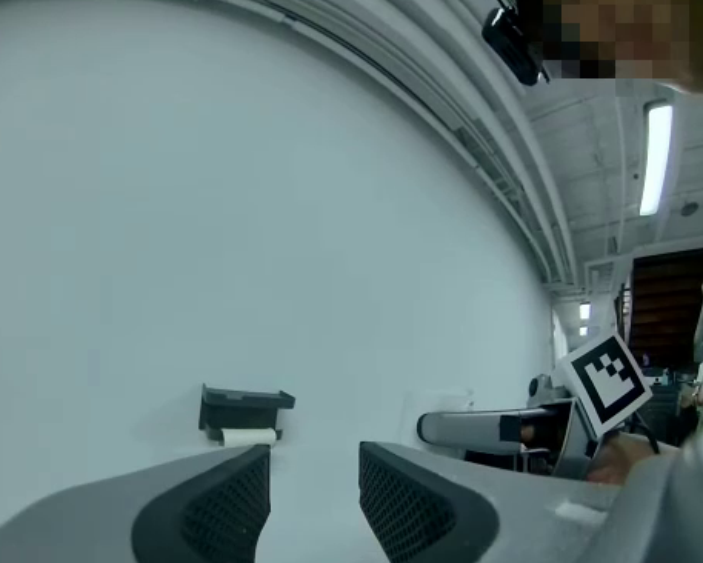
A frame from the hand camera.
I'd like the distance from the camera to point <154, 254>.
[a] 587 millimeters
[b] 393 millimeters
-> [b]
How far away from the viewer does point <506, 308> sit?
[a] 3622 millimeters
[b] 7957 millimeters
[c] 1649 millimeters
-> [c]
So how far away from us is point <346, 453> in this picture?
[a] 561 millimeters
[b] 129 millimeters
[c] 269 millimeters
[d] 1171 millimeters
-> [a]
